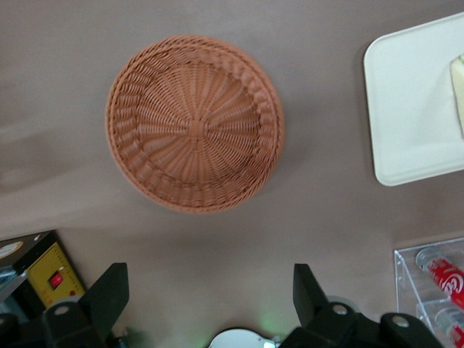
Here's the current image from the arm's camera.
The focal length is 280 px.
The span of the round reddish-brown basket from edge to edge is 28.6 cm.
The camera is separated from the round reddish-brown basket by 48.8 cm.
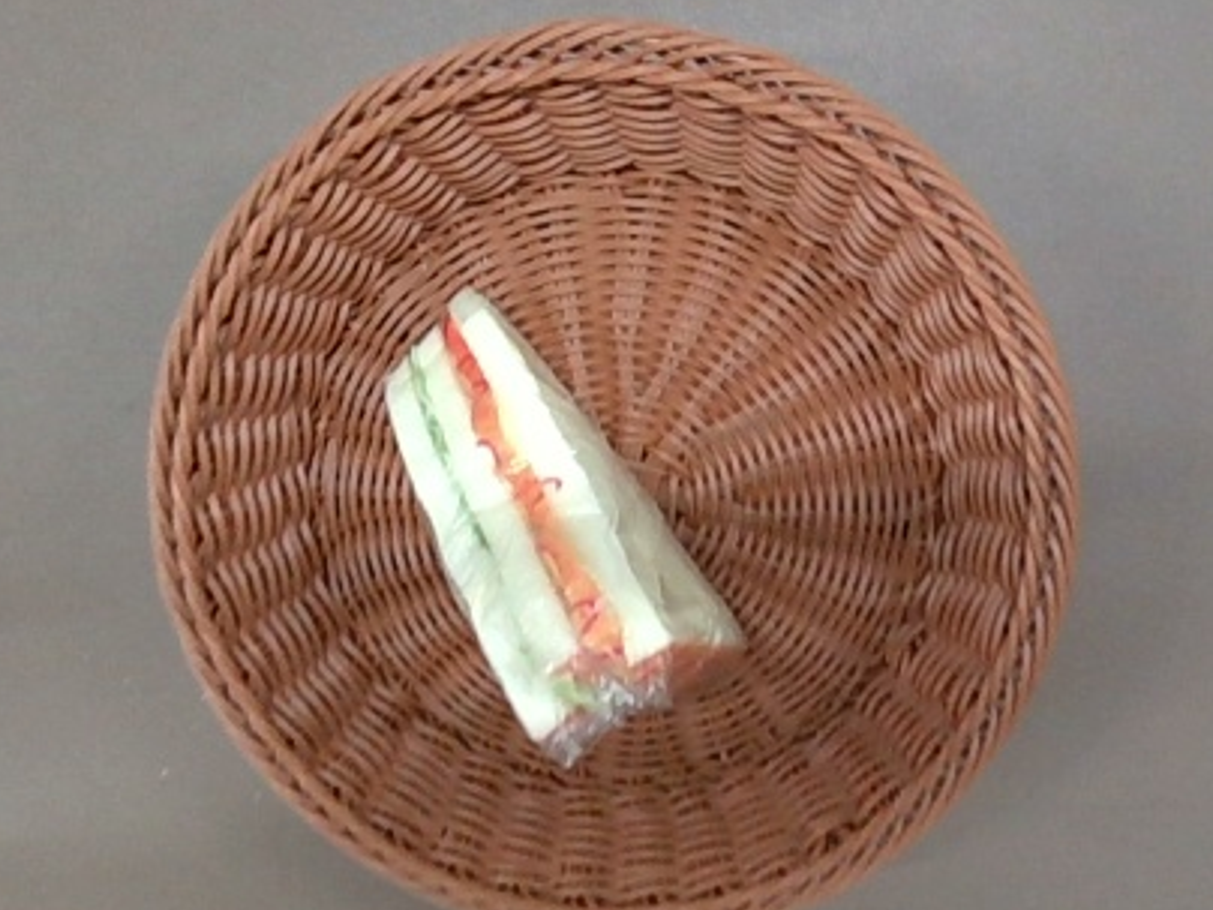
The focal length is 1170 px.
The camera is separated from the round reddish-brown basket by 38.8 cm.
